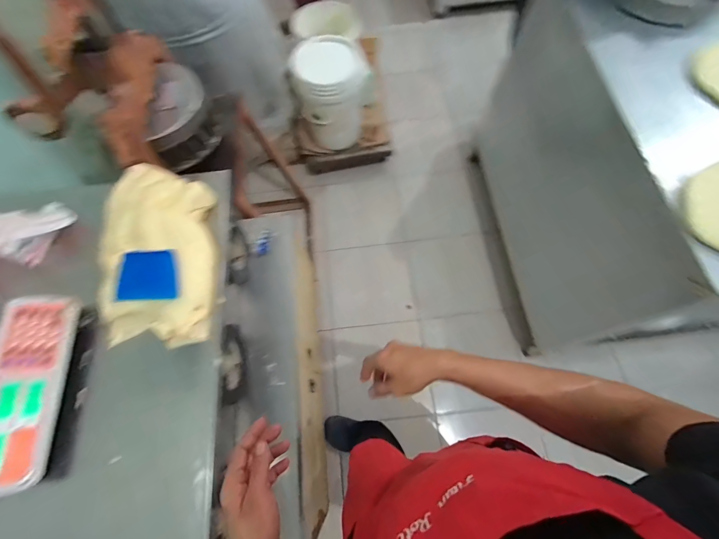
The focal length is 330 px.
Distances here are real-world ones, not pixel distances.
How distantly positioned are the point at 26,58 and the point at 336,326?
122.8cm

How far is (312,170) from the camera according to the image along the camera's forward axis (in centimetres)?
180.0

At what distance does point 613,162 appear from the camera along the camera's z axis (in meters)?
0.824

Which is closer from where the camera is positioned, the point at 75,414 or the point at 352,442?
the point at 75,414

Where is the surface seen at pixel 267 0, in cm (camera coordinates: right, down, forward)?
(-56.3, -164.2, 199.7)

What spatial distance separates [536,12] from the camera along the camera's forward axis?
3.719 ft

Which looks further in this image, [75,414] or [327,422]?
[327,422]

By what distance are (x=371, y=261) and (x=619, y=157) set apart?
921 mm

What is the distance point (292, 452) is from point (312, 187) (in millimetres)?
1282

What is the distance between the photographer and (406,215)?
6.084 feet

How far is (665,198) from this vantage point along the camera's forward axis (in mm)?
709

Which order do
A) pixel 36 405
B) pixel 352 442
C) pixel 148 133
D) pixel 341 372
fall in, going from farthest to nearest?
1. pixel 341 372
2. pixel 352 442
3. pixel 148 133
4. pixel 36 405

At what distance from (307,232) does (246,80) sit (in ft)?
2.387

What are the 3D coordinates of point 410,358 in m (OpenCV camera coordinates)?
(0.076, 0.132, 0.485)

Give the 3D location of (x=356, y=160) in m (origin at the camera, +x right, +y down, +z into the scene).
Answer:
(-0.015, -0.589, 1.763)

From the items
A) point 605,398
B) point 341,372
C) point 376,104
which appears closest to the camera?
point 605,398

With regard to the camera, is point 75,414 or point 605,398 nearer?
point 605,398

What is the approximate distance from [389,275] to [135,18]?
1.296m

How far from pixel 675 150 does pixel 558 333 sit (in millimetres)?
715

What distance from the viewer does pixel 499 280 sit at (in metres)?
1.558

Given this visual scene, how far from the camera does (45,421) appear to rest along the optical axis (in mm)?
569

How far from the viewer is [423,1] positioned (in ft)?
7.186

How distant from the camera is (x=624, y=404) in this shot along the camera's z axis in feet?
1.211
